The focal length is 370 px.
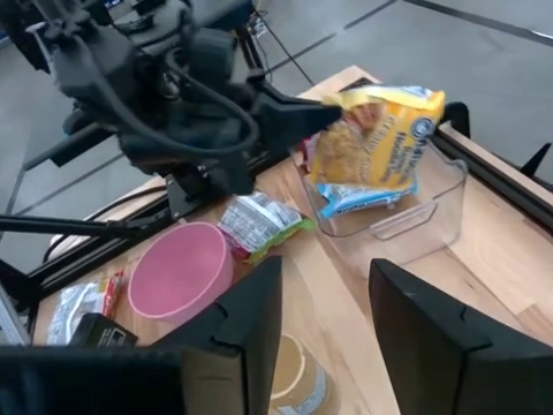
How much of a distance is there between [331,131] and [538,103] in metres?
1.766

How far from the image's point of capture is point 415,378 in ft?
0.241

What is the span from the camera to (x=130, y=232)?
0.680 metres

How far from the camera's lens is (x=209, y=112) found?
32.8 centimetres

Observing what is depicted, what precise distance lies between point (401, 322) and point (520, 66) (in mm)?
2278

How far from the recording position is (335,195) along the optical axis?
1.704ft

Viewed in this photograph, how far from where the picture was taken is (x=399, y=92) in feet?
1.076

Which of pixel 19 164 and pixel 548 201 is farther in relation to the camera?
pixel 19 164

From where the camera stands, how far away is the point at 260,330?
0.234ft

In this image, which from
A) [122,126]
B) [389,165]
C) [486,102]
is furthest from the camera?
[486,102]

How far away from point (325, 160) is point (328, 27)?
3.047 m

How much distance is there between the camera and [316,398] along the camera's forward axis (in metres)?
0.330

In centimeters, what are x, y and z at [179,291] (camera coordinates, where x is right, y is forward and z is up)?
(-14.2, 55.3, -12.2)

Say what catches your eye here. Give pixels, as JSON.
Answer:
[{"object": "clear bin", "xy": [429, 216]}]

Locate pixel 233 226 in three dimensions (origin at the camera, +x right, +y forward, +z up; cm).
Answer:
(-6.5, 57.0, -2.9)

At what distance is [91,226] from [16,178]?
3.223 metres

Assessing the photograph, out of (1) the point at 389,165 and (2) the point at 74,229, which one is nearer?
(1) the point at 389,165

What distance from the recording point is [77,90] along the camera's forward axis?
28.2cm
